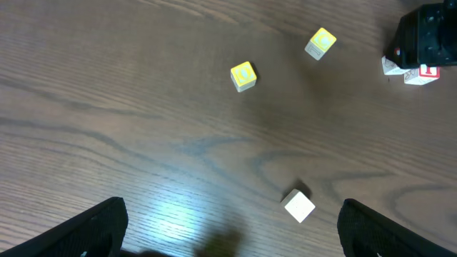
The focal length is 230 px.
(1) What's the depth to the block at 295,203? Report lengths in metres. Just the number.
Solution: 0.31
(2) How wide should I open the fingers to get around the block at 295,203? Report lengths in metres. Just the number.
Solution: 0.04
